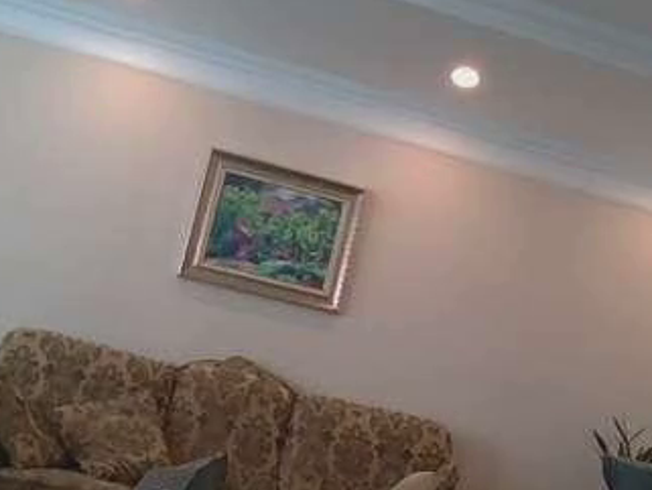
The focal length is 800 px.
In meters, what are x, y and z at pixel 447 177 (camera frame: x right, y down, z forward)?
(0.638, -0.346, 4.152)

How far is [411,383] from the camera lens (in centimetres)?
393.6

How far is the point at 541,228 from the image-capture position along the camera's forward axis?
13.717 ft

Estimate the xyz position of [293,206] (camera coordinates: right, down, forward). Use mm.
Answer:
(-155, -186, 3988)

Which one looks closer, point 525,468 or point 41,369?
point 41,369

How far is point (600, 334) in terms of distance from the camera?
4126mm

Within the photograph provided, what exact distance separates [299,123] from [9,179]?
4.601ft

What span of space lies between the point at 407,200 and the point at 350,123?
49.0 centimetres

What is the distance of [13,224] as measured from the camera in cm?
379.8

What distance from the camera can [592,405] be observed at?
4.050m

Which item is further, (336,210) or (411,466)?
(336,210)

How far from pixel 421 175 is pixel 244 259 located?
1.007m

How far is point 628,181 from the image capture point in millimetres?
4295

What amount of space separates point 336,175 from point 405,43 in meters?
0.804

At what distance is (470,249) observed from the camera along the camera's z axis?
161.59 inches

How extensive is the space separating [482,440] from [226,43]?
7.702ft

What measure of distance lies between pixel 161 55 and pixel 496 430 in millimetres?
2503

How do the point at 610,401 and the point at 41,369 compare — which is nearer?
the point at 41,369

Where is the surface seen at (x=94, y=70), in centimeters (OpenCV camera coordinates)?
(-111.3, -84.0, 397.8)

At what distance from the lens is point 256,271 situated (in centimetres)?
392.0

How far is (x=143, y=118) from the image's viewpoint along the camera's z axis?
397.2cm
